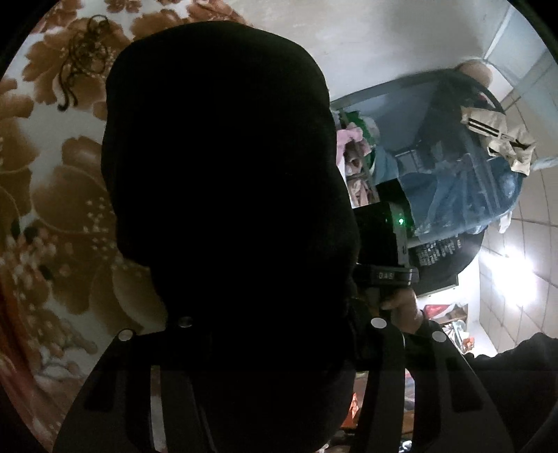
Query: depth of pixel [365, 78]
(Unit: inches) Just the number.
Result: 33.0
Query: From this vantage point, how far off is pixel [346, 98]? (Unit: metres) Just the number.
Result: 1.007
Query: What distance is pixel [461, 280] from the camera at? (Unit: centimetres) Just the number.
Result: 287.7
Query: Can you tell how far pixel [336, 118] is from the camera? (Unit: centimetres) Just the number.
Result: 100.8
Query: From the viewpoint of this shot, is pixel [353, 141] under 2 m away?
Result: Yes.
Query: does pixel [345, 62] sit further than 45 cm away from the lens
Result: Yes.
